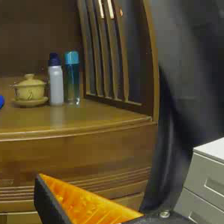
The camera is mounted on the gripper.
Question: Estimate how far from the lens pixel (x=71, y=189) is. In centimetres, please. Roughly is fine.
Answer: 14

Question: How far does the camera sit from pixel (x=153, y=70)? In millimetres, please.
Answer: 389

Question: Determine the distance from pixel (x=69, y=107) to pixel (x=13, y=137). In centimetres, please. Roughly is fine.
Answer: 24

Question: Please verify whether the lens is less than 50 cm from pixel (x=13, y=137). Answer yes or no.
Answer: yes

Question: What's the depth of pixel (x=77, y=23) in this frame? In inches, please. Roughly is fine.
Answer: 27

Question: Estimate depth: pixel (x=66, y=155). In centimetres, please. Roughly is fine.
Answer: 35

